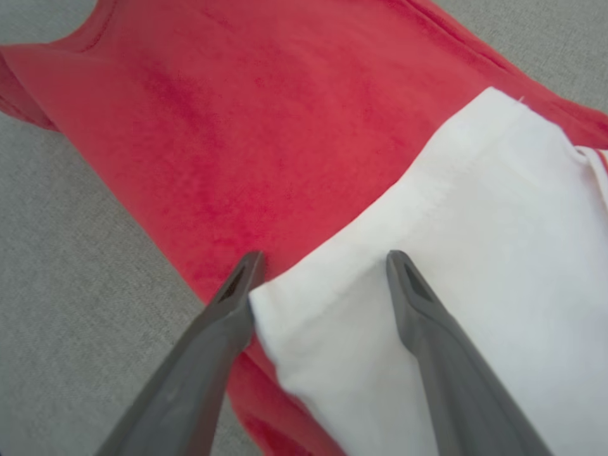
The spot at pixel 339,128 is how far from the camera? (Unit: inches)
It's roughly 4.9 inches from the lens.
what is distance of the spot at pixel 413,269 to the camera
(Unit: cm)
The spot at pixel 413,269 sits about 8.9 centimeters away.
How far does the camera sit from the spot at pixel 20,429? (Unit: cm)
Roughly 12.5 centimeters.
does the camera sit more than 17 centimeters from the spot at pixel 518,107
no
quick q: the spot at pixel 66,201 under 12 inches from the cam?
yes
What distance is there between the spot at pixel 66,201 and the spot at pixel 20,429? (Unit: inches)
Around 3.7 inches.
